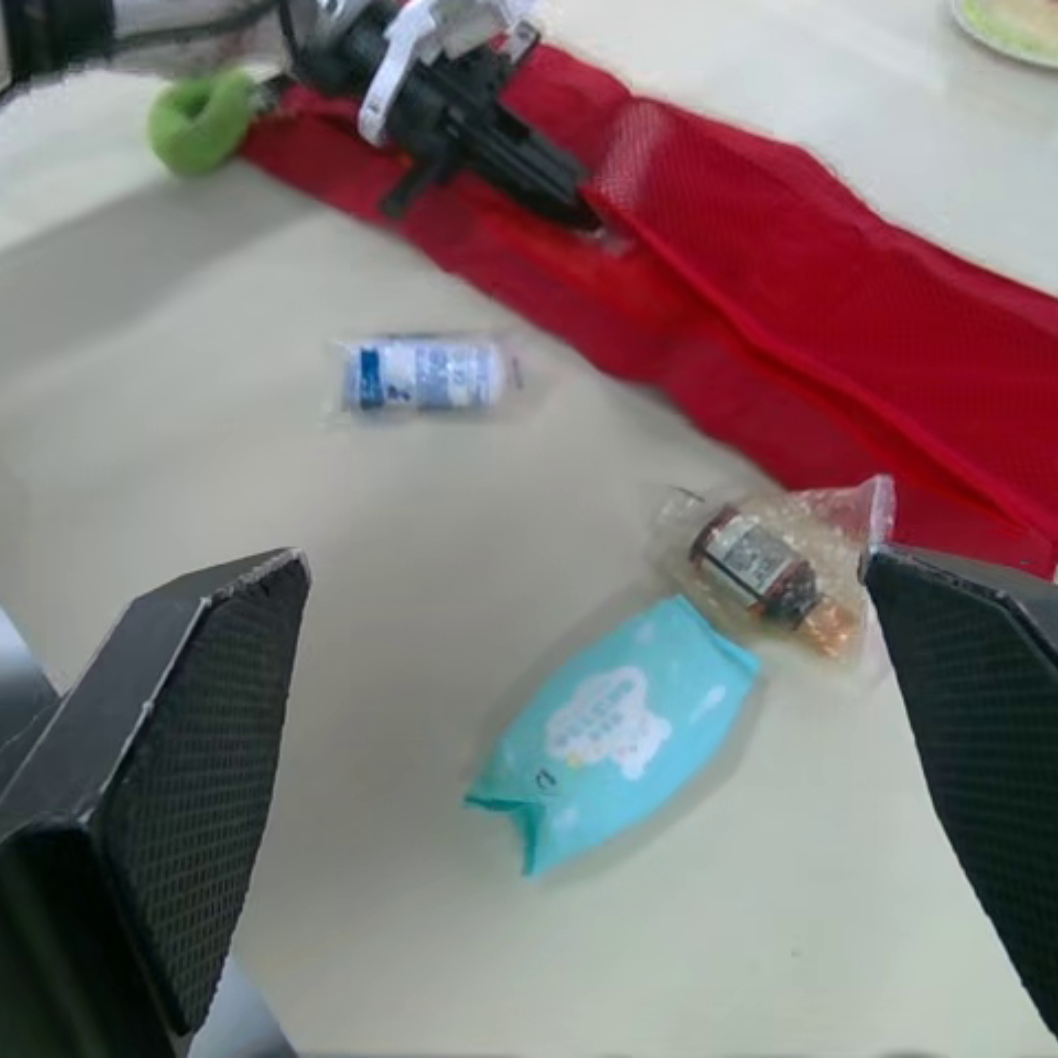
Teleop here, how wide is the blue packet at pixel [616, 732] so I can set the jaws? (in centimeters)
5 cm

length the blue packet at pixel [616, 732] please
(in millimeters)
I'd say 89 mm.

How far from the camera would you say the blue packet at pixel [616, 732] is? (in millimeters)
Roughly 261 mm from the viewpoint.

